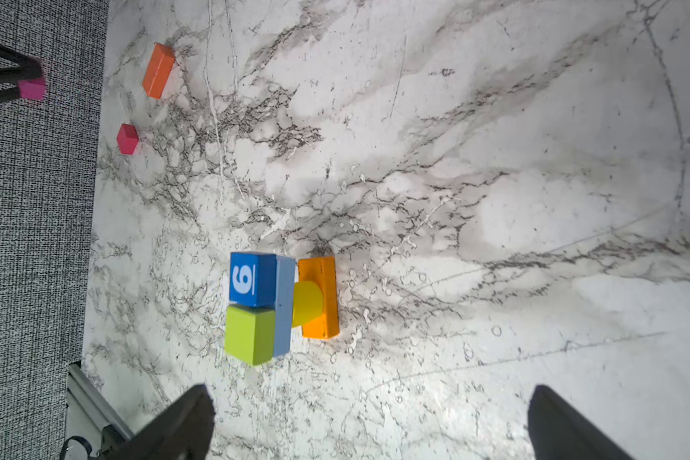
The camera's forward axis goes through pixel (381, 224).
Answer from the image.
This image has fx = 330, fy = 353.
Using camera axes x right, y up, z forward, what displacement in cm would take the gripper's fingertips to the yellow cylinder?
-4.5, -0.3, 14.3

